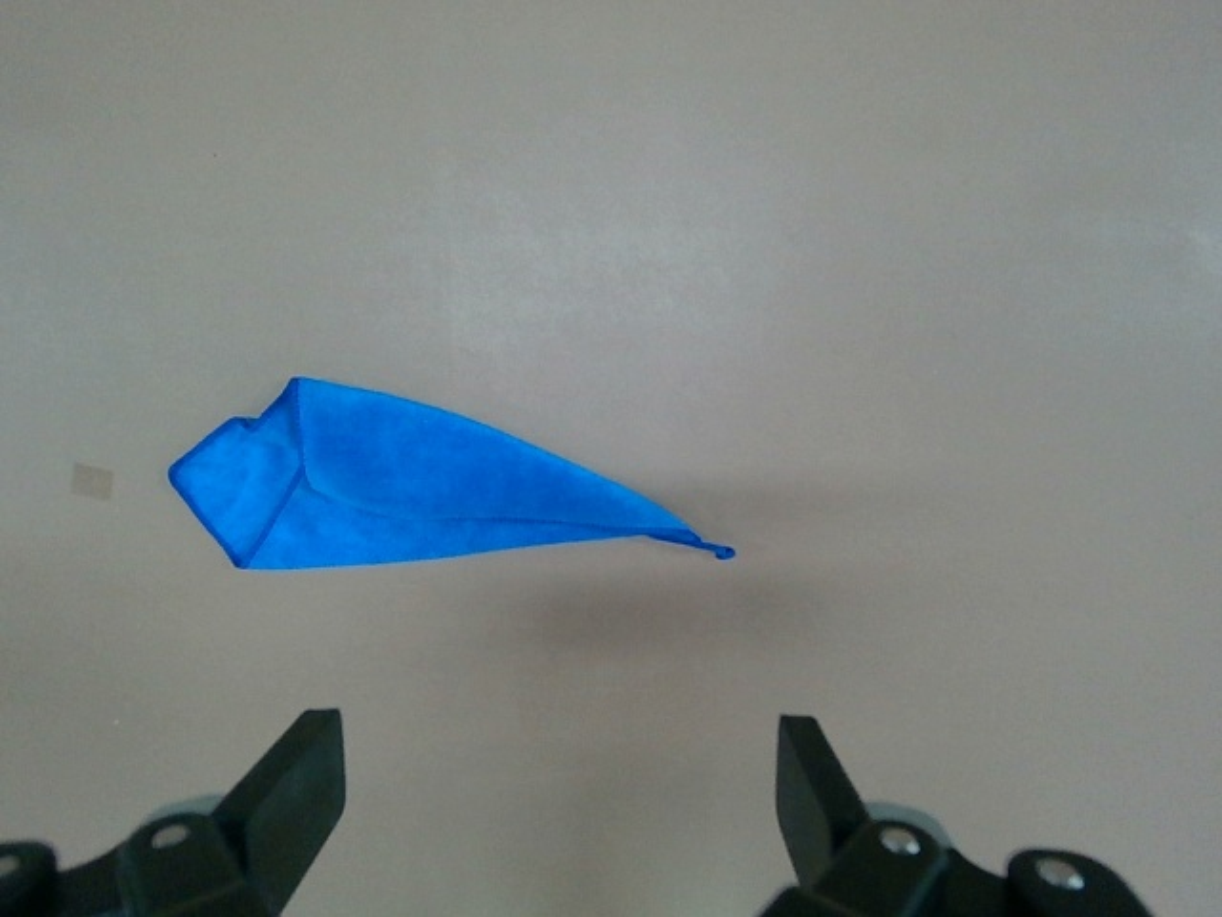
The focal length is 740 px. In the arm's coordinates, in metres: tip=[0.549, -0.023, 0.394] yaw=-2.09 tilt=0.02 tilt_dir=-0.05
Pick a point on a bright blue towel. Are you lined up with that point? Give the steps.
Bright blue towel: pixel (346, 476)
Going straight down, the gripper lands at: (600, 488)
Gap right in the picture ≈ -0.187 m
Gap up in the picture ≈ 0.012 m
Picture right, in the arm's axes = (cos(yaw), sin(yaw)) = (cos(-2.09), sin(-2.09)) = (-0.496, -0.868)
Picture up, in the arm's axes = (-sin(yaw), cos(yaw)) = (0.868, -0.496)
Move = gap right · picture right + gap up · picture up = -0.187 · (-0.496, -0.868) + 0.012 · (0.868, -0.496) = (0.103, 0.156) m
New position = tip + move = (0.549, -0.023) + (0.103, 0.156) = (0.652, 0.133) m
Length of the move = √(0.103² + 0.156²) = 0.187 m
Lined up (within 0.02 m)? 0.187 ≥ 0.02, so no
